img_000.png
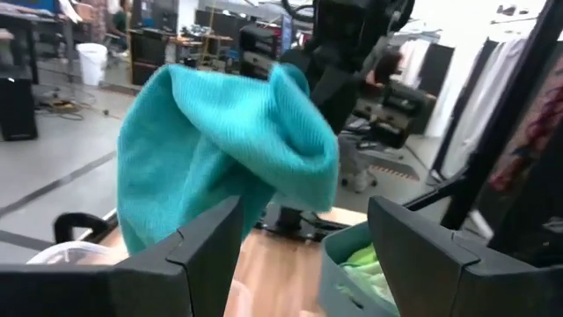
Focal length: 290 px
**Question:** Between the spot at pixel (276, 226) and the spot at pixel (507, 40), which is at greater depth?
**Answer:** In terms of distance to the camera, between the spot at pixel (276, 226) and the spot at pixel (507, 40) the larger belongs to the spot at pixel (507, 40).

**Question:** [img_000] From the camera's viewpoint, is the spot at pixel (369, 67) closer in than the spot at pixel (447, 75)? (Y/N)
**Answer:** Y

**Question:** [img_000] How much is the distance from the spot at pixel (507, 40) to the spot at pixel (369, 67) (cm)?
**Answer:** The vector from the spot at pixel (507, 40) to the spot at pixel (369, 67) has a length of 378.7 centimetres.

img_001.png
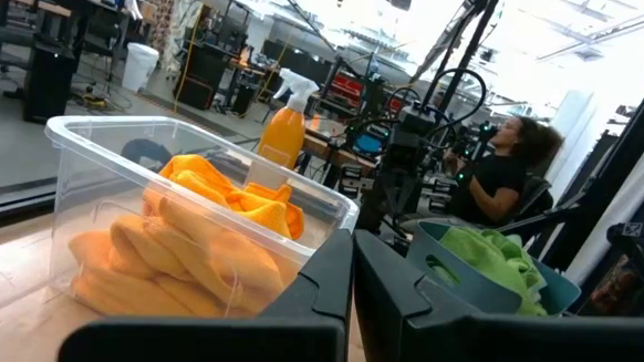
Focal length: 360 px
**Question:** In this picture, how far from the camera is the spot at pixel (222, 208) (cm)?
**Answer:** The z-distance from the camera to the spot at pixel (222, 208) is 25.3 centimetres.

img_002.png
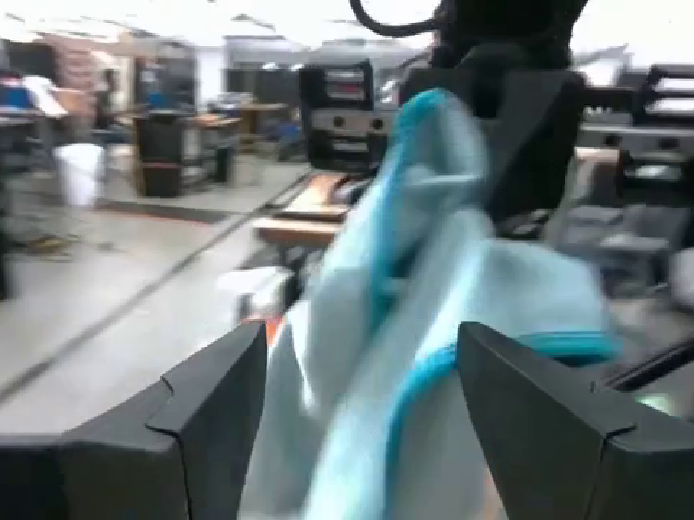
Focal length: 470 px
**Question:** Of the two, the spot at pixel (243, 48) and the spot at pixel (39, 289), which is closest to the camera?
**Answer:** The spot at pixel (243, 48) and the spot at pixel (39, 289) differ in depth, and the closer of them is the spot at pixel (39, 289).

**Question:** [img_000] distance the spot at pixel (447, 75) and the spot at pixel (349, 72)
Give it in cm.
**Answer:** As the crow flies, the spot at pixel (447, 75) to the spot at pixel (349, 72) is 437.9 centimetres.

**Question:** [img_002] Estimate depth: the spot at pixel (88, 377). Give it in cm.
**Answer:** From the lens, the spot at pixel (88, 377) is about 217.9 centimetres away.

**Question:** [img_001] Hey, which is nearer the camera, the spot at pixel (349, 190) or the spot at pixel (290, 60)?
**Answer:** Looking at the spot at pixel (349, 190) and the spot at pixel (290, 60), what sits nearer the lens is the spot at pixel (349, 190).

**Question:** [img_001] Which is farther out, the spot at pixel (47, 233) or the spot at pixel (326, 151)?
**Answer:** Of the spot at pixel (47, 233) and the spot at pixel (326, 151), the one farther from the camera is the spot at pixel (326, 151).

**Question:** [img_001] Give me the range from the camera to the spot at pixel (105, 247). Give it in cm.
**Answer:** As far as I can tell, the spot at pixel (105, 247) is 28.9 centimetres from the camera.

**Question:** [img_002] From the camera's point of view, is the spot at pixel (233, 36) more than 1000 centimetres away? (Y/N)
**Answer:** N

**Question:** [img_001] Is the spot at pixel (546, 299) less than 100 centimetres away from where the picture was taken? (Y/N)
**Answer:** Y

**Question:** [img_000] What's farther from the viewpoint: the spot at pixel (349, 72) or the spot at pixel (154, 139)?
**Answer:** Looking at the spot at pixel (349, 72) and the spot at pixel (154, 139), the one further back is the spot at pixel (349, 72).

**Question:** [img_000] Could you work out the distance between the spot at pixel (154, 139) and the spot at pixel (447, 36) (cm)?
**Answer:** Straight-line distance, the spot at pixel (154, 139) to the spot at pixel (447, 36): 497.9 centimetres.

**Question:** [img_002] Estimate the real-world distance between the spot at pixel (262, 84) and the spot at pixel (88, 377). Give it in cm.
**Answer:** The spot at pixel (88, 377) lies at a distance from the spot at pixel (262, 84) of about 411.6 centimetres.

